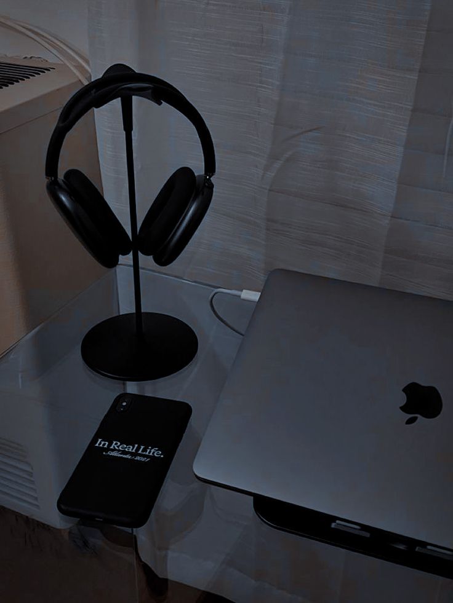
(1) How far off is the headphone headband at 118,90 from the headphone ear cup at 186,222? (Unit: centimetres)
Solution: 13.8
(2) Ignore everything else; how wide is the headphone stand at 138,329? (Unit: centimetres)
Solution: 10.0
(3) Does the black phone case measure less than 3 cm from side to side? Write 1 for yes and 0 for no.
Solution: 0
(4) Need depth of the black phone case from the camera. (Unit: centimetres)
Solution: 85.3
